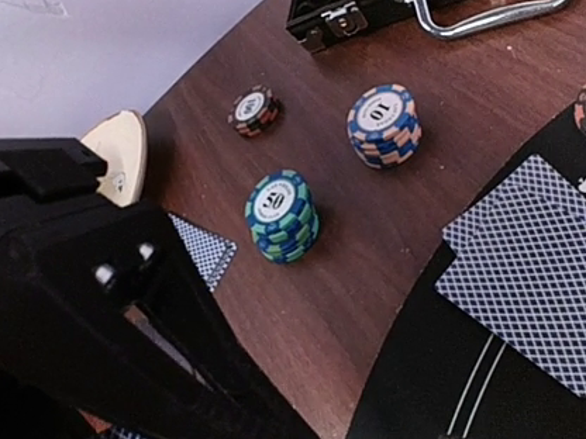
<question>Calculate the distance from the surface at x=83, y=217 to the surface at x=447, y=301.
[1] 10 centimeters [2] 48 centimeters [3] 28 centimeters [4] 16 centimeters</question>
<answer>4</answer>
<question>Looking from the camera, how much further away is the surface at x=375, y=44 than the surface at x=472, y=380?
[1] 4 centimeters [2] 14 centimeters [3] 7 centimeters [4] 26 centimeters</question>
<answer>2</answer>
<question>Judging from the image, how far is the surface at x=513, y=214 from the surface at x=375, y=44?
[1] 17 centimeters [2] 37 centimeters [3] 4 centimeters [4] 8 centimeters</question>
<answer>1</answer>
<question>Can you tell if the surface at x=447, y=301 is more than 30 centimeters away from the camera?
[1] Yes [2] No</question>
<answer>2</answer>
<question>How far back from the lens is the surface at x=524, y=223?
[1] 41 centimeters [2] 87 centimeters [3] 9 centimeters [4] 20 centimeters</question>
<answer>4</answer>
